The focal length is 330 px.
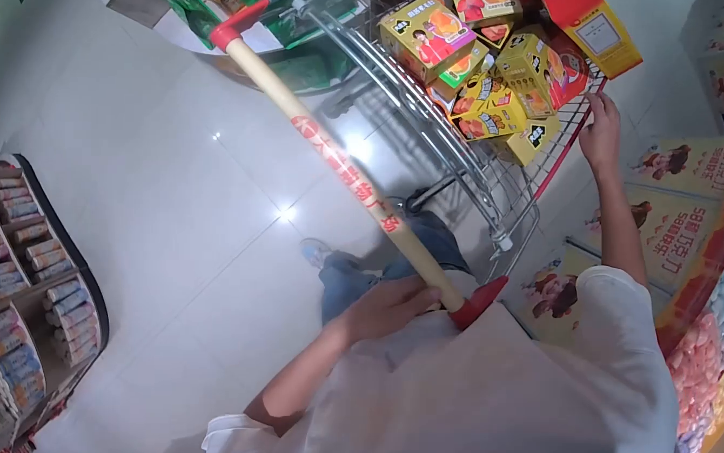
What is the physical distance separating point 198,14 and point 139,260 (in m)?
1.319

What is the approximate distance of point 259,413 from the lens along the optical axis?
352 mm

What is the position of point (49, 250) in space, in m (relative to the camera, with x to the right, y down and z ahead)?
(-1.655, 0.137, 1.180)

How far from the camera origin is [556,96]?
1.644 feet

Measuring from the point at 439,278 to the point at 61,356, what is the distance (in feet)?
6.473

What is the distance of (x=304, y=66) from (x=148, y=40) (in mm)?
812

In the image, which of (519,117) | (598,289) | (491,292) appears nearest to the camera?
(598,289)

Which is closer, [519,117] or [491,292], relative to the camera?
[491,292]

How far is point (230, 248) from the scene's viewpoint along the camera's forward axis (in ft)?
4.737

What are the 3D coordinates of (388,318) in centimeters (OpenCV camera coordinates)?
(3.3, 11.2, 39.5)

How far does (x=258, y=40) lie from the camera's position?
2.095 feet

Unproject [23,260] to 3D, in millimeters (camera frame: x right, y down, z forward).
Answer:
(-1665, 180, 985)

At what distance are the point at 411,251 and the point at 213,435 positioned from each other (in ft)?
1.024

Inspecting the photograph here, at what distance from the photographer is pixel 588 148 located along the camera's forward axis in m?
0.423

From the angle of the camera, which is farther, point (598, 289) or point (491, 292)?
point (491, 292)

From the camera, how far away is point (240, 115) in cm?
125.7

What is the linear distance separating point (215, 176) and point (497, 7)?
4.104 feet

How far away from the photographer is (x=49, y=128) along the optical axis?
1147 mm

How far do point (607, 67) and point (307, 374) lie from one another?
75.4 centimetres

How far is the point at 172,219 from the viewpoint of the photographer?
1.368m

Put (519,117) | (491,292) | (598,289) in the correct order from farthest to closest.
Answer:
(519,117), (491,292), (598,289)

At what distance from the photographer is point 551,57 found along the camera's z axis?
1.604 feet
